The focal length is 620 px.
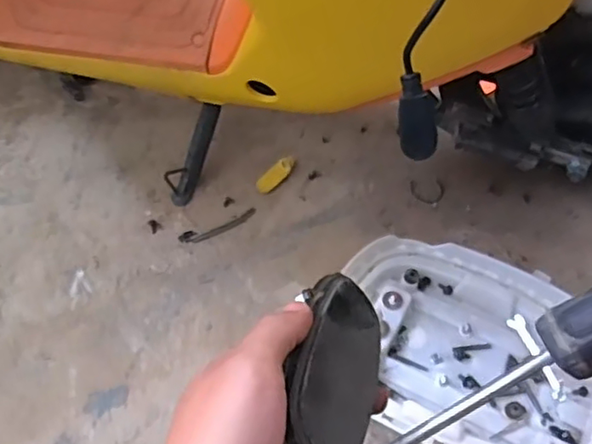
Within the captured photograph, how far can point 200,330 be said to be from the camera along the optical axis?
2.624ft

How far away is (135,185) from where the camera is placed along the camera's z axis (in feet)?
3.112

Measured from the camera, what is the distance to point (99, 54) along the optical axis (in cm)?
78.8

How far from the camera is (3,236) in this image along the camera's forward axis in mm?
888

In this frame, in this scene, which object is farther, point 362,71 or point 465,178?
point 465,178

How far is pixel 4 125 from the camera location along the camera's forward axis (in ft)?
3.316

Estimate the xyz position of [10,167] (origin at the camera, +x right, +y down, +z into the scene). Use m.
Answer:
(-0.445, -0.086, 0.962)

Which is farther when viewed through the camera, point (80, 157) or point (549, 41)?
point (80, 157)

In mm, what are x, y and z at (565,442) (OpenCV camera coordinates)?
(304, 249, 697)

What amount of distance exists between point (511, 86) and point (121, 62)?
47.3 cm

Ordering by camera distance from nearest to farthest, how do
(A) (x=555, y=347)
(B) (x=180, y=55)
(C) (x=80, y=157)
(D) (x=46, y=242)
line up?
(A) (x=555, y=347)
(B) (x=180, y=55)
(D) (x=46, y=242)
(C) (x=80, y=157)

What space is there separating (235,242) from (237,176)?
0.387 feet

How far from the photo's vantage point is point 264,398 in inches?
9.04

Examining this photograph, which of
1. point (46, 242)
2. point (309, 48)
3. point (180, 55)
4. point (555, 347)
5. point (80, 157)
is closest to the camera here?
point (555, 347)

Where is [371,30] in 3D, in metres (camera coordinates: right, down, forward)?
(0.068, -0.173, 0.556)

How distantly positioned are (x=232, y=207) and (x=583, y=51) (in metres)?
0.505

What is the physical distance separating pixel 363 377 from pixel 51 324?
0.622 metres

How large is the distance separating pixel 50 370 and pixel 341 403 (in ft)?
2.000

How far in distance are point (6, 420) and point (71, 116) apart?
0.504m

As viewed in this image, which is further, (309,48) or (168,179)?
(168,179)

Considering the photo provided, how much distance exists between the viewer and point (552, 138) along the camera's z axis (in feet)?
2.382

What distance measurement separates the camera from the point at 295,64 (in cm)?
67.6

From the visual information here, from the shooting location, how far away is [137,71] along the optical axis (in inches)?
31.00
